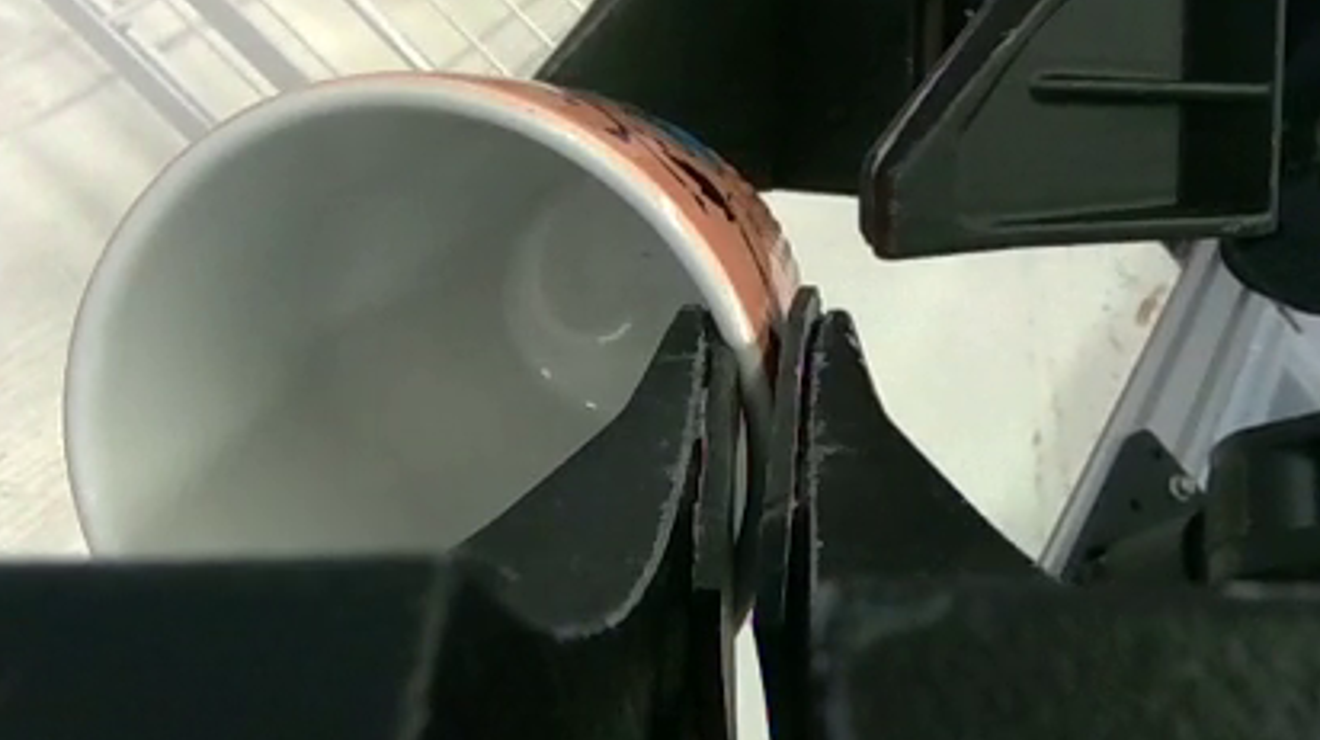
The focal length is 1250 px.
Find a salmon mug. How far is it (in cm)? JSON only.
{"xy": [386, 296], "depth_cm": 18.5}
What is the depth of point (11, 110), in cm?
39.5
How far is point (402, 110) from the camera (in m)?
0.142
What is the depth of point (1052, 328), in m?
0.680
